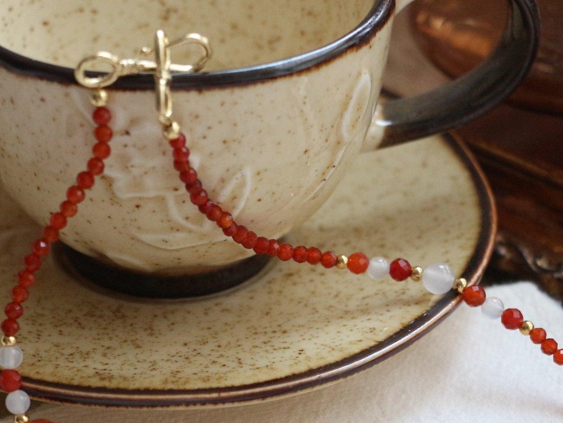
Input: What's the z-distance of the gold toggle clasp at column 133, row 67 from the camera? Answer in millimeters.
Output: Maybe 199 millimeters.
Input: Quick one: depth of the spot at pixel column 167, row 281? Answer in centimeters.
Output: It's 24.3 centimeters away.
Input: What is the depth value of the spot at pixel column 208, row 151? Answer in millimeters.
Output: Estimated at 207 millimeters.
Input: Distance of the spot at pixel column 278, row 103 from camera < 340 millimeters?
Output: Yes
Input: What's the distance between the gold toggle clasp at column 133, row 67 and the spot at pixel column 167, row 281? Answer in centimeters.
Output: approx 5.6 centimeters
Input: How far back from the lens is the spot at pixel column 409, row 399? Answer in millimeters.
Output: It's roughly 233 millimeters from the lens.
